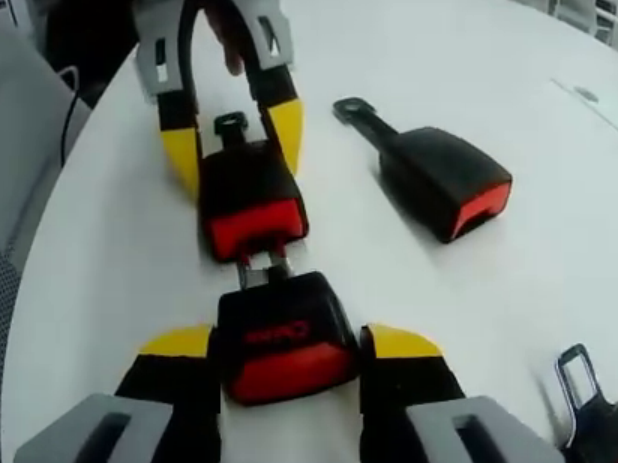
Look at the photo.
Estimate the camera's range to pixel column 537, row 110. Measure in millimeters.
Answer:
Close to 252 millimeters.
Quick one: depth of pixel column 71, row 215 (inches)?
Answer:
It's roughly 7.5 inches from the lens.
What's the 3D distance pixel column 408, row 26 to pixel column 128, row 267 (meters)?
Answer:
roughly 0.547 meters
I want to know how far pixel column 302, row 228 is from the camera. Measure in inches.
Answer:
The camera is 6.2 inches from pixel column 302, row 228.
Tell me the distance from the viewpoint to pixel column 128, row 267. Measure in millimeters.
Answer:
160 millimeters, roughly.
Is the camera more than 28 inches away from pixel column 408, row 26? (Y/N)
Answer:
N
